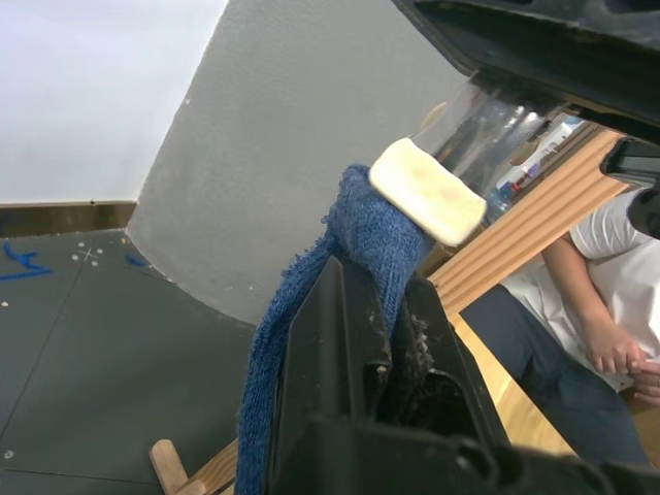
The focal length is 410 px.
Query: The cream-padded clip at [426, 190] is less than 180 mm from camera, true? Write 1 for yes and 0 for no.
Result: 1
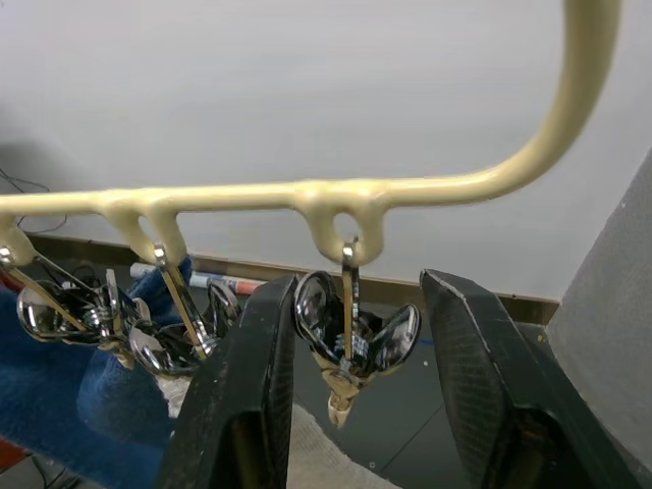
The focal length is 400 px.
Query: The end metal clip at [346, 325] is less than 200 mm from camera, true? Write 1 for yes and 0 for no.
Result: 1
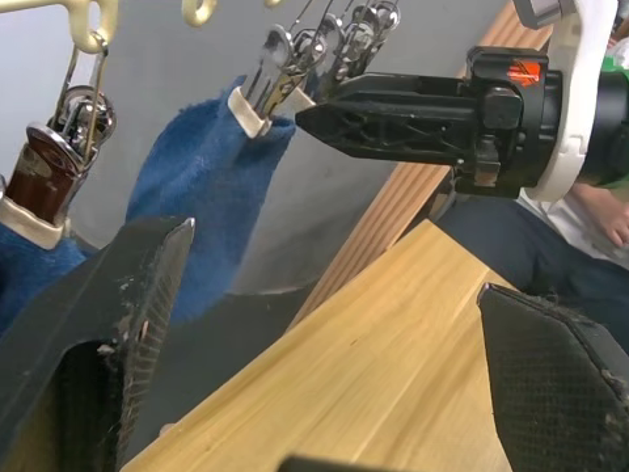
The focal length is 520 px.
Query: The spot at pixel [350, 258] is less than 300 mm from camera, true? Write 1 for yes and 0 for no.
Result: 0
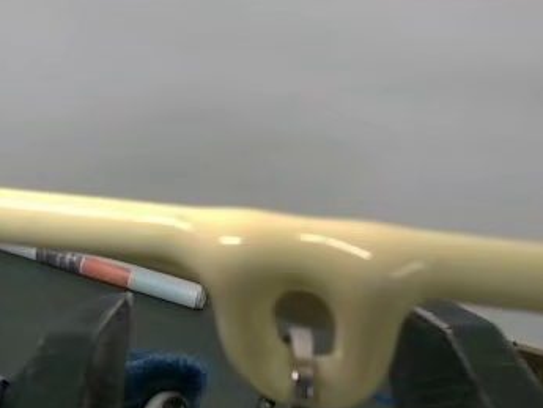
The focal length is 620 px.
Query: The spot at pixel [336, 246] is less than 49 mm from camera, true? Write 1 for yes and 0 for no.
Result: 0
